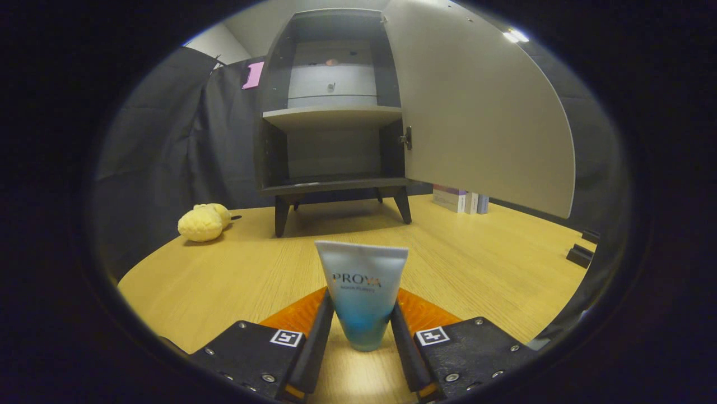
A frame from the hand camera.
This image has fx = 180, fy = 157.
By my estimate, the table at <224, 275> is 228mm from the camera.
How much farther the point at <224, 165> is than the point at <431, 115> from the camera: 442mm.
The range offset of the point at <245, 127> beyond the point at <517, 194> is 565mm.
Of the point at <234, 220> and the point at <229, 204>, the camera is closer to the point at <234, 220>.
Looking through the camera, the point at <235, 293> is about 185mm away.
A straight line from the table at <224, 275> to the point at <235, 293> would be 73mm long.
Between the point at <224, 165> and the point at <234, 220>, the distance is 417mm.
